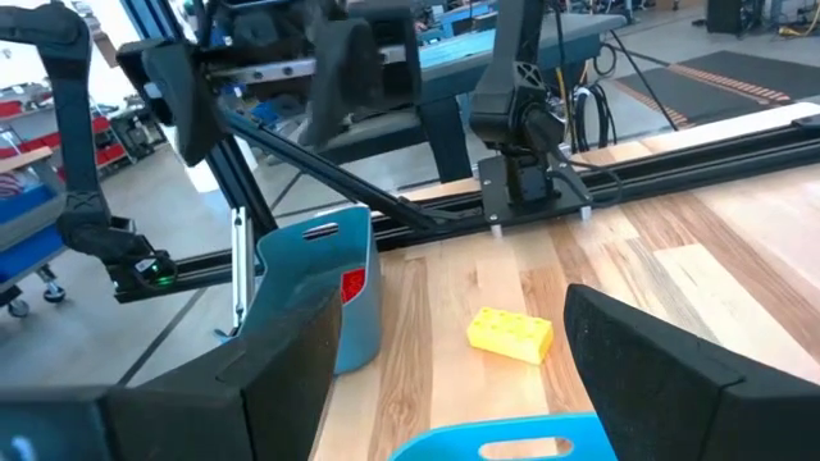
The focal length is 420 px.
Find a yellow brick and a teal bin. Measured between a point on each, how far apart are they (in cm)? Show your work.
Yellow brick: at (514, 334), depth: about 33.6 cm
Teal bin: at (317, 254), depth: about 52.5 cm
Offset across the image: about 21.3 cm
Depth offset = 52.5 - 33.6 = 18.9 cm
Total distance = sqrt(offset across the image^2 + depth offset^2) = sqrt(21.3^2 + 18.9^2) = 28.5 cm
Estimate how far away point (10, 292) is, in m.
3.009
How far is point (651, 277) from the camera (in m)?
0.377
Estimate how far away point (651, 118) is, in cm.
289.1
